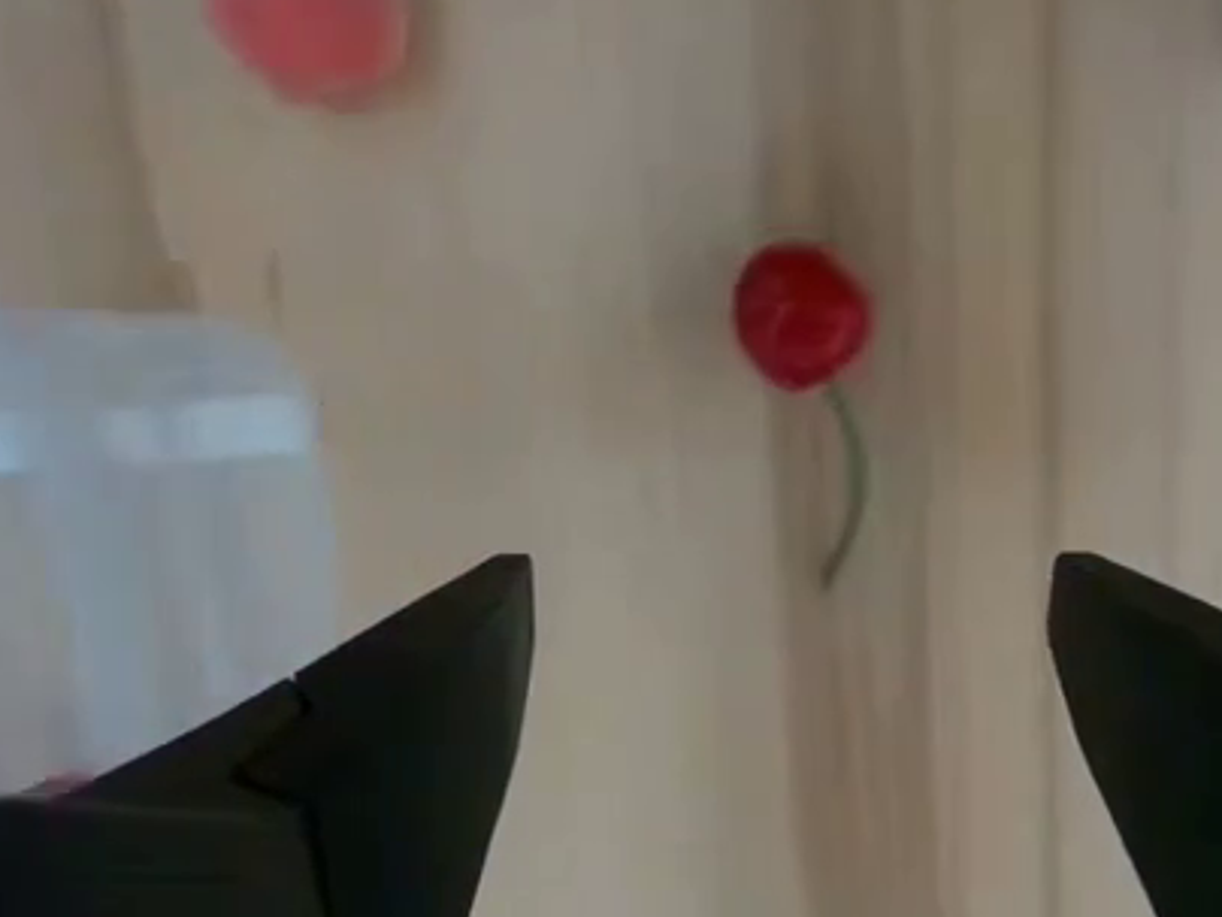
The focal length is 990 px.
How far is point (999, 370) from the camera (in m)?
0.18
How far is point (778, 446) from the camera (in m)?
0.18
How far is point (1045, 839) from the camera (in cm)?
19.6
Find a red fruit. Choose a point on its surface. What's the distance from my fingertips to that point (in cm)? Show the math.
Where the fingertips would meet: at (816, 593), depth: about 10.9 cm
Red fruit: at (800, 295), depth: about 16.3 cm
Ahead = object depth - fingertip depth = 16.3 - 10.9 = 5.4 cm
Right of the fingertips: about 0.2 cm
Down from the fingertips: about -4.0 cm
Distance = sqrt(ahead^2 + right^2 + down^2) = sqrt(5.4^2 + 0.2^2 + (-4.0)^2) = 6.7 cm
